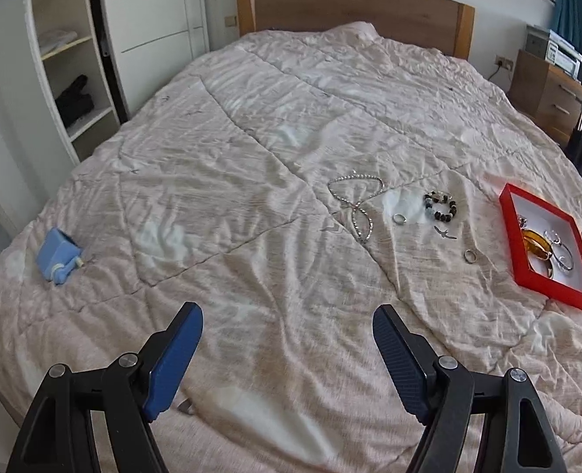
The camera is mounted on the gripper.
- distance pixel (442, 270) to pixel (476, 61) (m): 1.943
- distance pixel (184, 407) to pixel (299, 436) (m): 0.114
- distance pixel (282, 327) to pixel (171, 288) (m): 0.140
